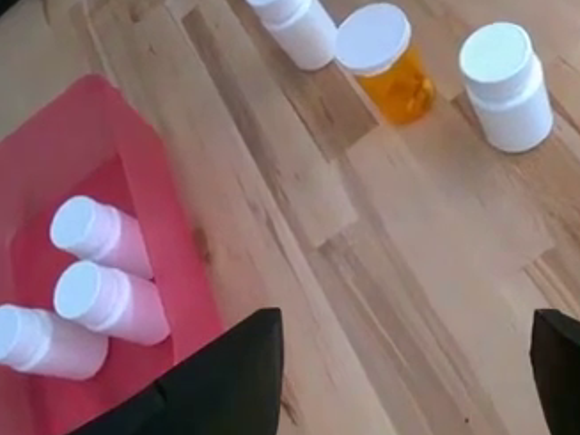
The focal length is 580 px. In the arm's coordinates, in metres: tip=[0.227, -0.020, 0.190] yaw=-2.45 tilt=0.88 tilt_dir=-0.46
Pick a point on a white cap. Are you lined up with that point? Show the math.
White cap: pixel (373, 41)
Where the gripper would land if lowered straight down: (569, 427)
Error right in the image ~ -0.068 m
Error up in the image ~ 0.202 m
Image right, in the arm's axes = (cos(yaw), sin(yaw)) = (cos(-2.45), sin(-2.45)) = (-0.770, -0.638)
Image up, in the arm's axes = (-sin(yaw), cos(yaw)) = (0.638, -0.770)
Move = error right * image right + error up * image up = -0.068 * (-0.770, -0.638) + 0.202 * (0.638, -0.770) = (0.181, -0.112) m
New position = tip + move = (0.227, -0.020) + (0.181, -0.112) = (0.408, -0.132) m
Length of the move = sqrt(0.181**2 + (-0.112)**2) = 0.213 m
Lined up (within 0.02 m)? 0.213 >= 0.02, so no
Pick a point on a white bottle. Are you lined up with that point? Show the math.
White bottle: pixel (298, 23)
Where the gripper would land if lowered straight down: (569, 427)
Error right in the image ~ -0.129 m
Error up in the image ~ 0.253 m
Image right, in the arm's axes = (cos(yaw), sin(yaw)) = (cos(-2.45), sin(-2.45)) = (-0.770, -0.638)
Image up, in the arm's axes = (-sin(yaw), cos(yaw)) = (0.638, -0.770)
Move = error right * image right + error up * image up = -0.129 * (-0.770, -0.638) + 0.253 * (0.638, -0.770) = (0.261, -0.113) m
New position = tip + move = (0.227, -0.020) + (0.261, -0.113) = (0.488, -0.133) m
Length of the move = sqrt(0.261**2 + (-0.113)**2) = 0.284 m
Lined up (within 0.02 m)? 0.284 >= 0.02, so no
